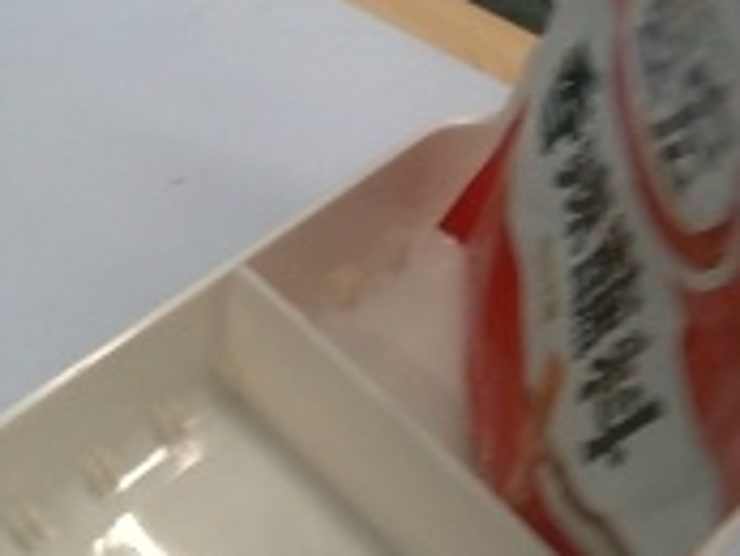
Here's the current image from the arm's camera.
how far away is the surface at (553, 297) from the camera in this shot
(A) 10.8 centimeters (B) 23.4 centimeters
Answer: B
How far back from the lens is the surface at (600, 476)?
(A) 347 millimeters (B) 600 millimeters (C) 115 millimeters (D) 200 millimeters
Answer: D
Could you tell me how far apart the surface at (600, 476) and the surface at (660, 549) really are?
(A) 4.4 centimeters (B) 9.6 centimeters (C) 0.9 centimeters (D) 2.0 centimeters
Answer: D
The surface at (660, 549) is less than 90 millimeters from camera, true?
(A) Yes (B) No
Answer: B
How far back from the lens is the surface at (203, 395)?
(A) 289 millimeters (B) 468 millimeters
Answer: A
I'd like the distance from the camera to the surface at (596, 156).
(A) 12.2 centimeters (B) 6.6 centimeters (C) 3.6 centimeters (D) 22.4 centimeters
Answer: D
